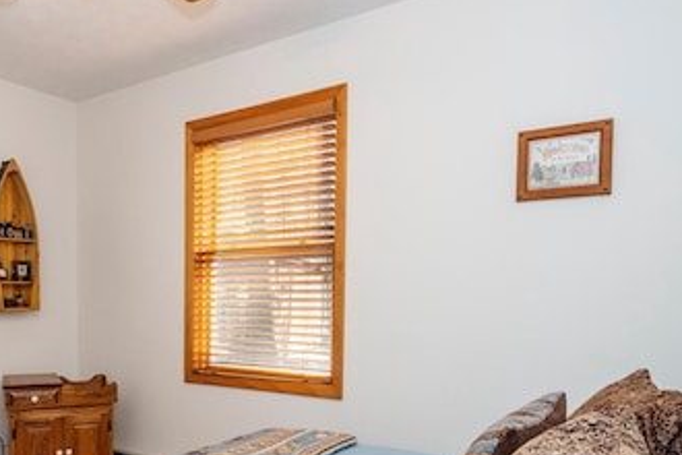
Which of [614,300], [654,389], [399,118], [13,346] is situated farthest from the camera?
[13,346]

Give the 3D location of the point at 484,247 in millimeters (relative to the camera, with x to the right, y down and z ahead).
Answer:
(611, 101, 2686)

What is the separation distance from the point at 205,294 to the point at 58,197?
1.42 m

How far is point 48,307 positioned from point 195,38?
209 cm

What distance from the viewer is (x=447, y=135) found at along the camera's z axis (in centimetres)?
282

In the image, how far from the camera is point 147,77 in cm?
376

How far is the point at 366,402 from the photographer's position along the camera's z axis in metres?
2.86

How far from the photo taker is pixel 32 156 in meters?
3.83

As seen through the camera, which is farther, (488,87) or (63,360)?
(63,360)

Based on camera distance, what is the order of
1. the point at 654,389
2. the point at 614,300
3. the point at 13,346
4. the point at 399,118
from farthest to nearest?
the point at 13,346
the point at 399,118
the point at 614,300
the point at 654,389

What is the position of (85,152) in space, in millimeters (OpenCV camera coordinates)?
(-1847, -540, 4065)

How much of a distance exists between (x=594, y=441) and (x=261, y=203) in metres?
2.50

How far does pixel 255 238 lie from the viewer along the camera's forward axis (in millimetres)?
3328

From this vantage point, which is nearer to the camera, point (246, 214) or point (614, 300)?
point (614, 300)

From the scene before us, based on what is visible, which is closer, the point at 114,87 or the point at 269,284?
the point at 269,284

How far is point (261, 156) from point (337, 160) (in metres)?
0.54

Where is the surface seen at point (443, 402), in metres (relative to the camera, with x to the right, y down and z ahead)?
(0.45, 0.81, 2.68)

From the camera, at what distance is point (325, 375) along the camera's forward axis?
3033mm

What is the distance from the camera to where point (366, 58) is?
3047 millimetres

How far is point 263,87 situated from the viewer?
3340 millimetres

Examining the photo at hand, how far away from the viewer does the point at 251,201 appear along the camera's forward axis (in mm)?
3373

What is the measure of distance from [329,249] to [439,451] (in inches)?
44.6

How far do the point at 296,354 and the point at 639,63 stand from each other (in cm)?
200
